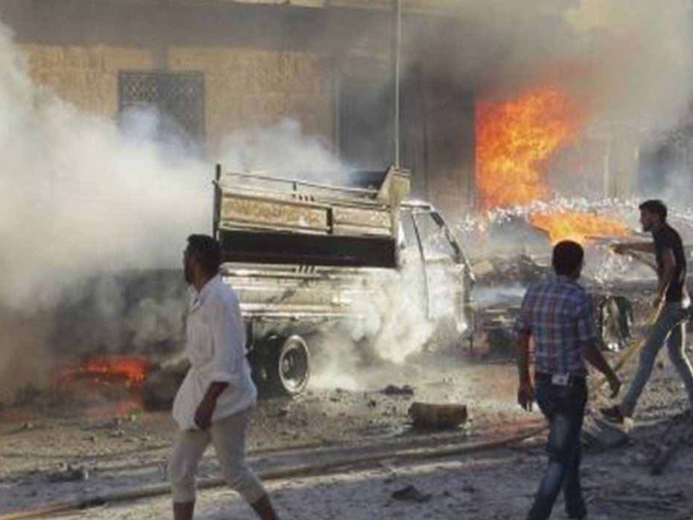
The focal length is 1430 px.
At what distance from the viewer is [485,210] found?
85.2 feet

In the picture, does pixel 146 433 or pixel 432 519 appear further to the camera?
pixel 146 433

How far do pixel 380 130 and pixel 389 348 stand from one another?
10.3 meters

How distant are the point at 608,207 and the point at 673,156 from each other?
5244 mm

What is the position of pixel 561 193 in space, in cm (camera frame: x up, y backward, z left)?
(133, -2838, -431)

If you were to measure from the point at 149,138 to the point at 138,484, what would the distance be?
10.8 m

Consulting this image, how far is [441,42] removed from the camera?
24.3 m

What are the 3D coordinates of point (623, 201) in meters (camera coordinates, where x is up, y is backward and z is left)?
(1.20, -28.94, -5.67)

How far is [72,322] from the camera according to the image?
489 inches

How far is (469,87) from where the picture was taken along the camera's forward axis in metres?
25.2

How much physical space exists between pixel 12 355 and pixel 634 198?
1994 centimetres

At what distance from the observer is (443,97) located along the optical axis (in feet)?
81.0

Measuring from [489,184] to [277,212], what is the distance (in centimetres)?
1452

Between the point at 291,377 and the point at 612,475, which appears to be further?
the point at 291,377

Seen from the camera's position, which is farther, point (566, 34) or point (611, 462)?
point (566, 34)

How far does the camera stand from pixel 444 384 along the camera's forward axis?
44.3ft

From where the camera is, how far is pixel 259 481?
7710mm

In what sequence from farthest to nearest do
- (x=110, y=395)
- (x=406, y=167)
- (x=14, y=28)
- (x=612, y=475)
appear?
(x=406, y=167) → (x=14, y=28) → (x=110, y=395) → (x=612, y=475)

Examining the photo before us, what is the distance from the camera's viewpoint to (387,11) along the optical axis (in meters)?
22.5

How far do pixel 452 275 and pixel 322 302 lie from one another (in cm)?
190

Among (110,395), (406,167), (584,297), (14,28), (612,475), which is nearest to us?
(584,297)

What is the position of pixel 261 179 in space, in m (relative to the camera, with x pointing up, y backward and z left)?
(0.69, -12.24, 0.72)

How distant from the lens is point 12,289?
12.8 metres
